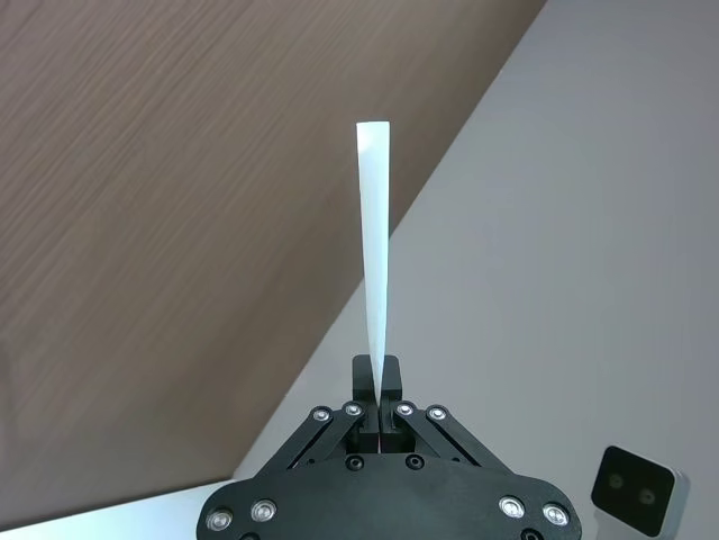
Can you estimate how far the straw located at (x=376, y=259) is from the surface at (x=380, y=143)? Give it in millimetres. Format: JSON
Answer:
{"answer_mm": 38}
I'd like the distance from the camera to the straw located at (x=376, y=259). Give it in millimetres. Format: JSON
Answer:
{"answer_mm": 149}
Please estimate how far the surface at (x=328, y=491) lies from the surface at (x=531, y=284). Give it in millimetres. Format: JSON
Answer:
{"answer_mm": 679}
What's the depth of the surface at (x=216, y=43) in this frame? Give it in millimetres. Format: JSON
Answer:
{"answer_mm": 319}
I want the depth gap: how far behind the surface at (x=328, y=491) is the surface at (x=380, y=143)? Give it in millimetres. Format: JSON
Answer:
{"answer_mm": 32}
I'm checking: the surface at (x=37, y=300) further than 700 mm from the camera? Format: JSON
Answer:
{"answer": false}
